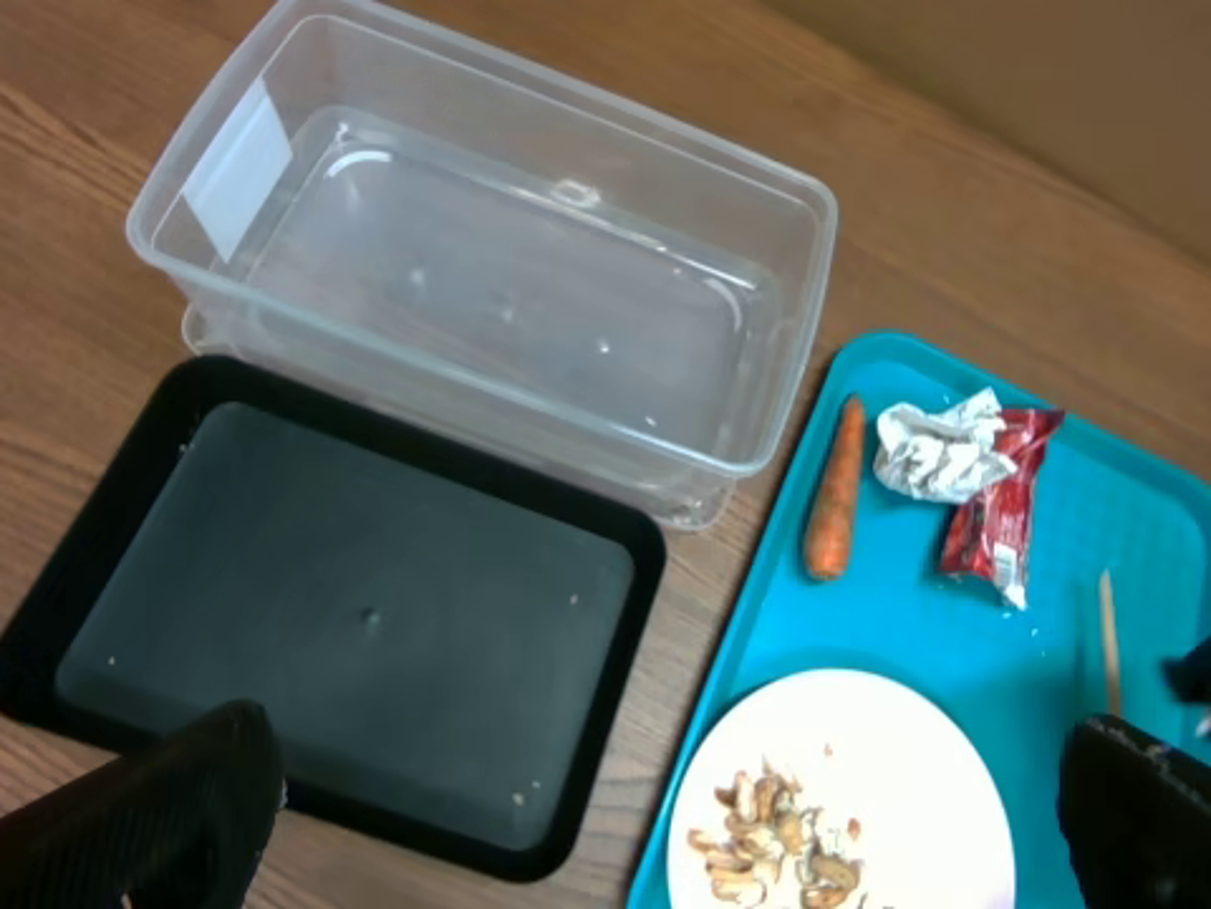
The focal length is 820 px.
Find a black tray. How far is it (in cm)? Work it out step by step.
Pixel: (321, 566)
Edge pixels: (74, 523), (616, 700)
Size in the image = √((616 − 74)² + (700 − 523)²) = 570 px
True size ≈ 27.4 cm
Distance from the camera = focal length × true size / size in the image = 820 × 27.4 / 570 = 39.4 cm
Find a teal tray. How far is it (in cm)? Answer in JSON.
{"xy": [1005, 665], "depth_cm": 49.4}
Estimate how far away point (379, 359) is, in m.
0.411
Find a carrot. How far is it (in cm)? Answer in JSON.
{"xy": [841, 475], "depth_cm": 49.1}
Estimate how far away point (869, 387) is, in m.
0.537
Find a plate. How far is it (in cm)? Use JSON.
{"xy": [841, 728], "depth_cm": 45.3}
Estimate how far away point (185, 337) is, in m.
0.448
